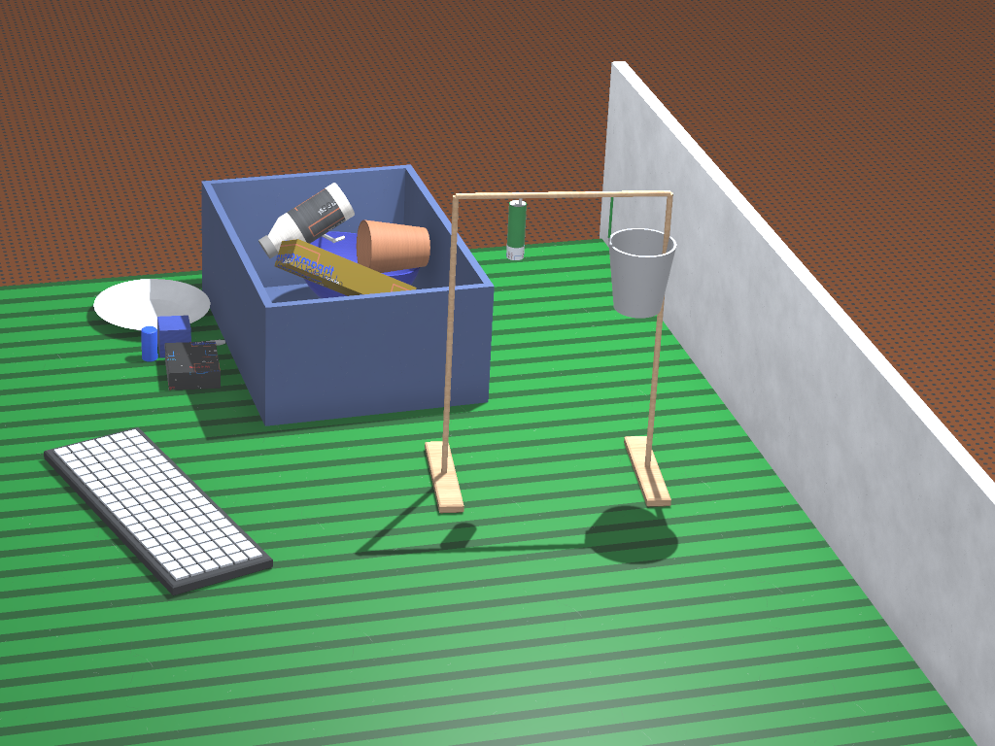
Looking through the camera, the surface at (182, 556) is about 3.07 metres away.
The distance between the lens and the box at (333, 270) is 3.43 metres.
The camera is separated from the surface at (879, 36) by 6.59 metres.
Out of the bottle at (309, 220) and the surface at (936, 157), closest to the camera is the bottle at (309, 220).
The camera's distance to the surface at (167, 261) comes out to 5.25 metres.
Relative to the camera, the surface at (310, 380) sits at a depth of 3.37 metres.
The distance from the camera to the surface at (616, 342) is 3.64 metres.
